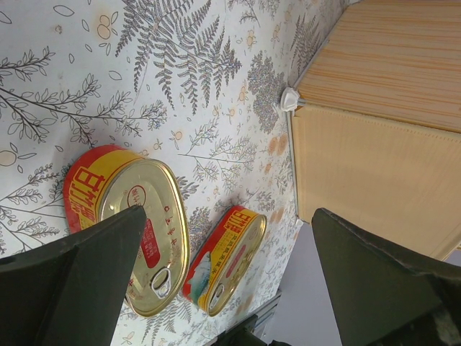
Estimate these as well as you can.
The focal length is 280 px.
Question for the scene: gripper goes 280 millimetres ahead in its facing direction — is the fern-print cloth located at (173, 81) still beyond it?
no

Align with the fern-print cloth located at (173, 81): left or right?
left

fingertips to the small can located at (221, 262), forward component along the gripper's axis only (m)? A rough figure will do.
0.05 metres

